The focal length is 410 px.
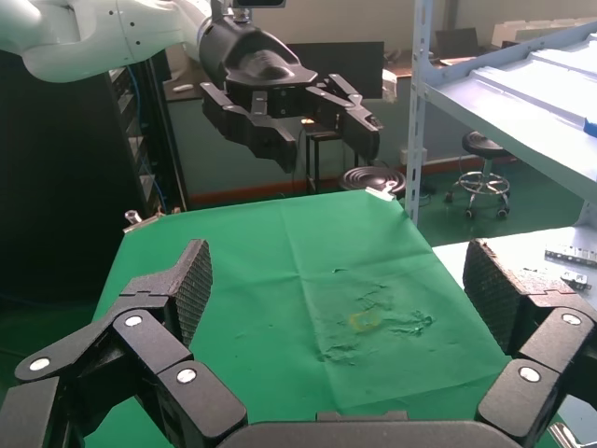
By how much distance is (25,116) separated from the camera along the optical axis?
155.2 centimetres

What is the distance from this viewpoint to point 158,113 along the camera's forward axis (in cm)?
210.2

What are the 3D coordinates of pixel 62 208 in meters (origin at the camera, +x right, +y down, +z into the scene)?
(-0.991, -0.064, 1.750)

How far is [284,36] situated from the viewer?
7.862 feet

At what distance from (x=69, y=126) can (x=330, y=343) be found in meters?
1.462

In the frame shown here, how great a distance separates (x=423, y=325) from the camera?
61.0cm

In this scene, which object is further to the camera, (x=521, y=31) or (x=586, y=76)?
(x=521, y=31)

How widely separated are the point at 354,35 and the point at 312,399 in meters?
2.372

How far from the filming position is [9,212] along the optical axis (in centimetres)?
173.6

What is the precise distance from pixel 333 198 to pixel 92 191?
121.5 cm

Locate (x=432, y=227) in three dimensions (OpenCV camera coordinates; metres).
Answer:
(0.796, 0.020, 2.382)

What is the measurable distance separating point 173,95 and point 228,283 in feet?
5.857

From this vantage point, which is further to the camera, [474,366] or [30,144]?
[30,144]

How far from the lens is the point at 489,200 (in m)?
2.596

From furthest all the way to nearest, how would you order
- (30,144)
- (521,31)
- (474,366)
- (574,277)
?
(521,31) → (30,144) → (574,277) → (474,366)

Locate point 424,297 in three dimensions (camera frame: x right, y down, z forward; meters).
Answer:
(0.209, 0.121, 0.661)

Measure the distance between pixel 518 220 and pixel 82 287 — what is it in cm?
240.6

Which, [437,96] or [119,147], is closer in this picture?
[437,96]

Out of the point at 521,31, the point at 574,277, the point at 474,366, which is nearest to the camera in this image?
the point at 474,366

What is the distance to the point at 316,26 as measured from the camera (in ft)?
7.834

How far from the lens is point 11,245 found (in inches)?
71.44

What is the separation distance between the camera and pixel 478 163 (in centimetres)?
298.4

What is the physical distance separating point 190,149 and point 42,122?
3.181 feet
